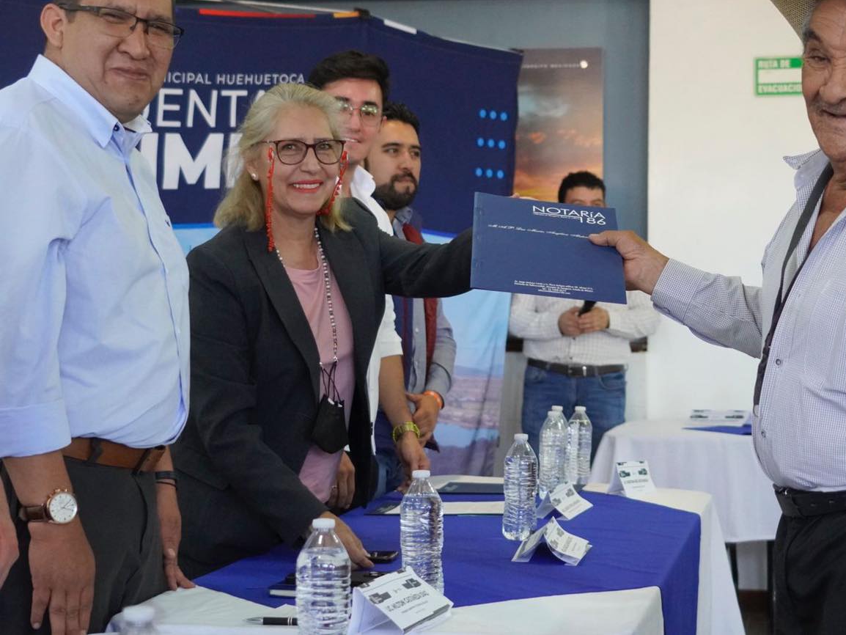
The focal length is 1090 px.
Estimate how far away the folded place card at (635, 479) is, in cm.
307.0
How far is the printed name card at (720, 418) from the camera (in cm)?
552.3
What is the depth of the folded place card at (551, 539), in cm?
215.2
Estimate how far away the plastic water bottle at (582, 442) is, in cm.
387.5
